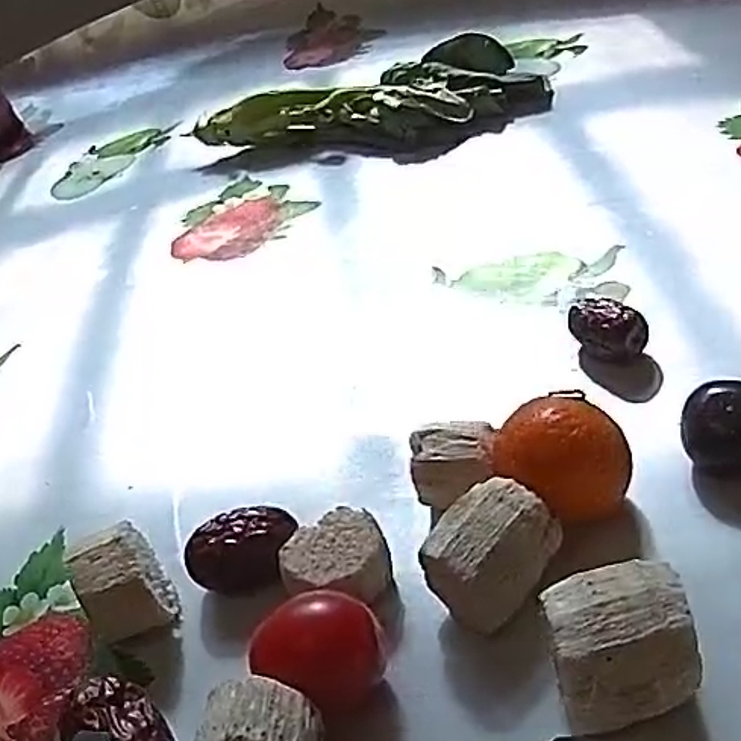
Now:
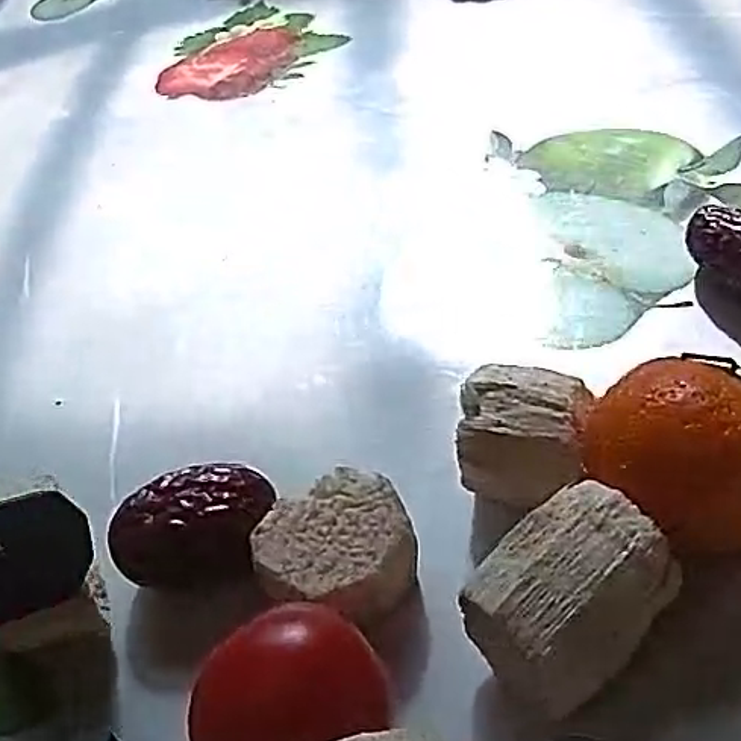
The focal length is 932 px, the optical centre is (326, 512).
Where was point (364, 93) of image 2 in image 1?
[336, 245]
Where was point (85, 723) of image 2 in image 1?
[176, 684]
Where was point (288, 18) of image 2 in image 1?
[270, 189]
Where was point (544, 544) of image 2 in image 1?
[466, 514]
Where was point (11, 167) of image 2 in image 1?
[61, 323]
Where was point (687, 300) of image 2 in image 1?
[572, 368]
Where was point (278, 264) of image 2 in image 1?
[282, 378]
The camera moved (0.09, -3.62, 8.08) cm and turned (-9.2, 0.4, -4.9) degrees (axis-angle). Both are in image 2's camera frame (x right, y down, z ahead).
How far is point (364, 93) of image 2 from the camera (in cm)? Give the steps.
Match in image 1: (336, 245)
Lens distortion: too large to triangulate
Estimated depth: about 27.5 cm
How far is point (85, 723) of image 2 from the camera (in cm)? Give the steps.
Match in image 1: (176, 684)
Lens distortion: too large to triangulate
Estimated depth: about 16.5 cm
